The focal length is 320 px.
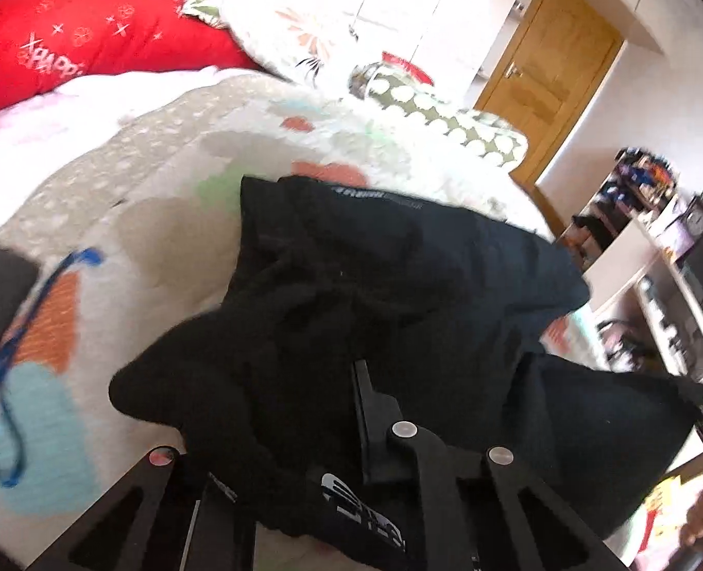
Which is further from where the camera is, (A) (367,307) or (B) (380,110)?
(B) (380,110)

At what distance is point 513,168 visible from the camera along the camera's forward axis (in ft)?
2.184

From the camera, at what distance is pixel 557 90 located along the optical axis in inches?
80.95

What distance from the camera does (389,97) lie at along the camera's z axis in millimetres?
584

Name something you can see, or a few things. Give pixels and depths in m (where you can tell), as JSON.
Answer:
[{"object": "red pillow", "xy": [49, 51]}, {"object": "black pants", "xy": [384, 288], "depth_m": 0.217}, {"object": "patterned bedspread", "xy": [137, 174], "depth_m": 0.242}]

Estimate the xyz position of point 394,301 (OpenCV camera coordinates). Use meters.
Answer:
(0.028, 0.010, 0.207)

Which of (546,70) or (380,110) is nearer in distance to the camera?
(380,110)

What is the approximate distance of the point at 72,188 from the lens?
19.8cm

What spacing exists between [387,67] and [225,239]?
22.72 inches

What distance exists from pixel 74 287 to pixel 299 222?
17.6cm

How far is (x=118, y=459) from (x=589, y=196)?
9.947 ft

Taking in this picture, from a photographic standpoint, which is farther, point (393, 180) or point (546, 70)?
point (546, 70)

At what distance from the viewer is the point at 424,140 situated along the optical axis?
0.566 metres

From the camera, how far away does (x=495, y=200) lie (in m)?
0.500

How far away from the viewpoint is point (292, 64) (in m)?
0.511

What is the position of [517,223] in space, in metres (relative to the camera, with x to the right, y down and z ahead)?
(0.281, -0.105, 0.477)

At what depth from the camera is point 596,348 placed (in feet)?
1.180

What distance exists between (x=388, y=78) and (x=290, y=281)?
0.585 m
